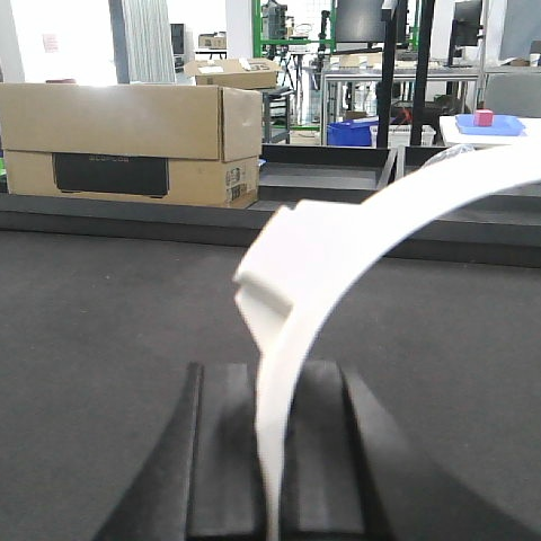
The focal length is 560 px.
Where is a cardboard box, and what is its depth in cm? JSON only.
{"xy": [150, 143], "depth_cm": 102.1}
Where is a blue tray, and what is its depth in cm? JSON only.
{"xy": [506, 124], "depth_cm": 203.1}
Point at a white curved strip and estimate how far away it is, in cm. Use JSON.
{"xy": [312, 250], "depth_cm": 9.7}
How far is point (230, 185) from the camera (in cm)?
105.6
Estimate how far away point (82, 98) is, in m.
1.029
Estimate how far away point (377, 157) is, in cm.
178.7
